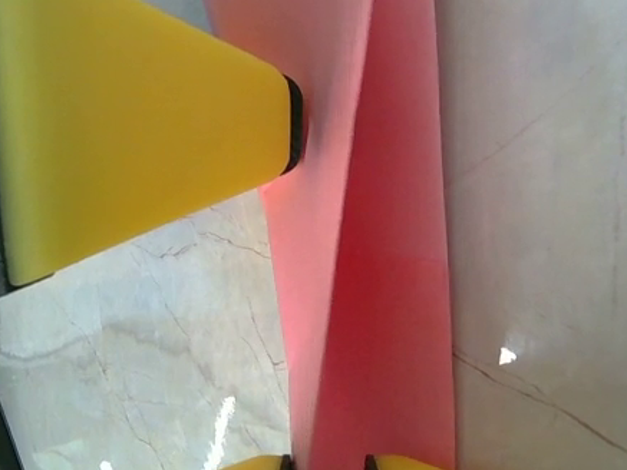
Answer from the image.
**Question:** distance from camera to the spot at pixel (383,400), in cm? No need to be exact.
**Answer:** ~9 centimetres

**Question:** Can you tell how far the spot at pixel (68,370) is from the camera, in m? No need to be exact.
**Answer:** ~0.24 metres

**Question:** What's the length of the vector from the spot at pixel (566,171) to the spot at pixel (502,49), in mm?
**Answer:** ~19 millimetres

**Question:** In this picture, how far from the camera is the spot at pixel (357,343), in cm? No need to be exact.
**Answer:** ~10 centimetres

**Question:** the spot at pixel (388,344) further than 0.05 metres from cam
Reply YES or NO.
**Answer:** YES

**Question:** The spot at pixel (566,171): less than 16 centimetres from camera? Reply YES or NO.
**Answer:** YES

